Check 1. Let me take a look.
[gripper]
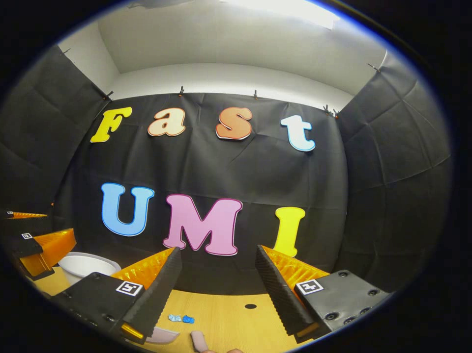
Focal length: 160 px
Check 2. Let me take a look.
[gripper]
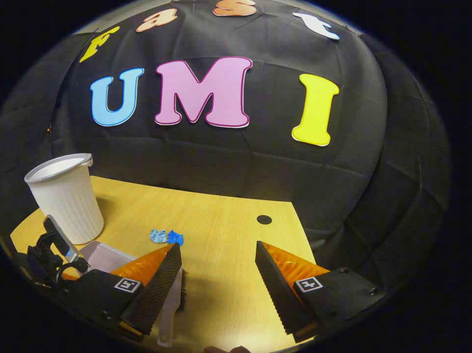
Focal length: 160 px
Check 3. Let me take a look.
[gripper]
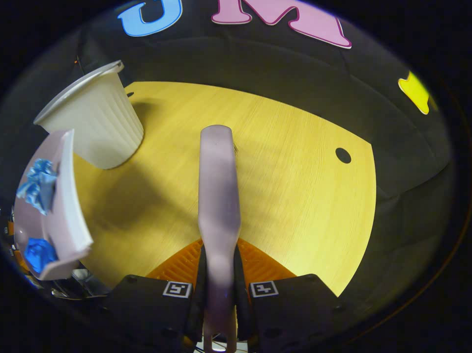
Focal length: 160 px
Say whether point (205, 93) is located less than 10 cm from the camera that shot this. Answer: No
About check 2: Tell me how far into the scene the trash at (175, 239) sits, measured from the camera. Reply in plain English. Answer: Approximately 35.3 cm.
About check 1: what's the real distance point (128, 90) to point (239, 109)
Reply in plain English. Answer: It comes to 155.0 cm.
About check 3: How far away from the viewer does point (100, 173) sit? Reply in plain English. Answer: Estimated at 22.2 cm.
